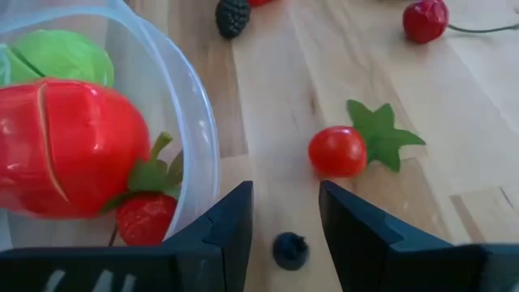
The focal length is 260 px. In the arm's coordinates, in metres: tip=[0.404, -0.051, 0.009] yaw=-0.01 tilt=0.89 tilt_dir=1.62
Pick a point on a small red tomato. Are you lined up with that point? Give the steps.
Small red tomato: pixel (338, 152)
Where the gripper would land, going straight down: (290, 203)
Error right in the picture ≈ 0.022 m
Error up in the picture ≈ 0.016 m
Picture right, in the arm's axes = (cos(yaw), sin(yaw)) = (cos(-0.01), sin(-0.01)) = (1.000, -0.010)
Picture up, in the arm's axes = (-sin(yaw), cos(yaw)) = (0.010, 1.000)
Move = error right × picture right + error up × picture up = 0.022 × (1.000, -0.010) + 0.016 × (0.010, 1.000) = (0.022, 0.016) m
New position = tip + move = (0.404, -0.051) + (0.022, 0.016) = (0.426, -0.035) m
Length of the move = √(0.022² + 0.016²) = 0.027 m
Lined up (within 0.02 m)? 0.027 ≥ 0.02, so no
